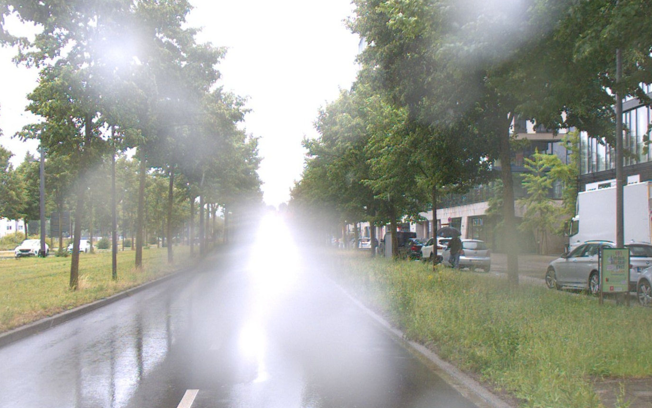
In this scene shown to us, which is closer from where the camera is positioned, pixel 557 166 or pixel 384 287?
pixel 384 287

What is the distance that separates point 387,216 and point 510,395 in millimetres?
40218

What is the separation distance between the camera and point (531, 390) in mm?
6852

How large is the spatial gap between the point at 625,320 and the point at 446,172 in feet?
38.1

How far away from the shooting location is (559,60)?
40.8 ft

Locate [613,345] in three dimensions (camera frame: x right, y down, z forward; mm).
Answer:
(3509, 1647, 9400)

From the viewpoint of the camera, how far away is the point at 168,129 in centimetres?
3311

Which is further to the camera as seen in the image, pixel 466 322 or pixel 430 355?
pixel 466 322

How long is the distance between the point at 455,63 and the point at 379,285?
1066 cm

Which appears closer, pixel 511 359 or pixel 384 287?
pixel 511 359

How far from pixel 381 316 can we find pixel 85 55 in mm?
11775

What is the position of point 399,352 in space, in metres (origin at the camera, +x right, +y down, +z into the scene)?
(1.33, 2.55, 13.87)

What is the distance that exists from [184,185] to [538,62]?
3904 centimetres

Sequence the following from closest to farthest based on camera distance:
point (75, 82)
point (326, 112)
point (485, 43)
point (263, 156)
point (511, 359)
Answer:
point (511, 359) → point (485, 43) → point (75, 82) → point (326, 112) → point (263, 156)

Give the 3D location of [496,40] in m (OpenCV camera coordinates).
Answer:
(2.55, -2.32, 11.63)

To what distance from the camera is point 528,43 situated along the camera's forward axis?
42.7 ft

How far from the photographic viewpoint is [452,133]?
21.0 m

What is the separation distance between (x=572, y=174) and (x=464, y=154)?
100 ft

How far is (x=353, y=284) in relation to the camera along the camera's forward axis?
22118 millimetres

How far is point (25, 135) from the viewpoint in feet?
68.9

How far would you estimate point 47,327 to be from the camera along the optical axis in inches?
525

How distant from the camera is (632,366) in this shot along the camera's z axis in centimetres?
844

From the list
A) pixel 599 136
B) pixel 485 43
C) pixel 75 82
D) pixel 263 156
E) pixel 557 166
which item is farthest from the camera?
pixel 263 156
